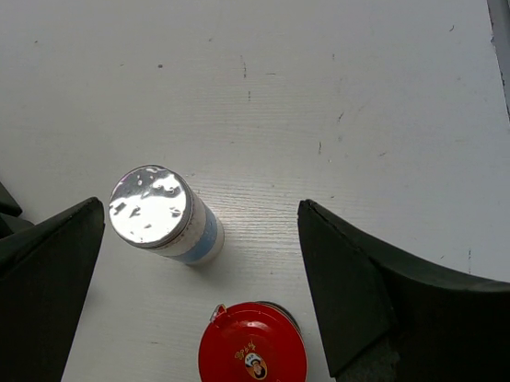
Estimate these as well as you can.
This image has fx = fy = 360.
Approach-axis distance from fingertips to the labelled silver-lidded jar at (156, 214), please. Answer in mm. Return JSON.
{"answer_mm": 47}
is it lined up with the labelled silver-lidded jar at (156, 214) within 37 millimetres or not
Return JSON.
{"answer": false}
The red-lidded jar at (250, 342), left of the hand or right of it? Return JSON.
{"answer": "right"}
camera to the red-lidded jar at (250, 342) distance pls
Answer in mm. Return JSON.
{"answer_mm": 214}
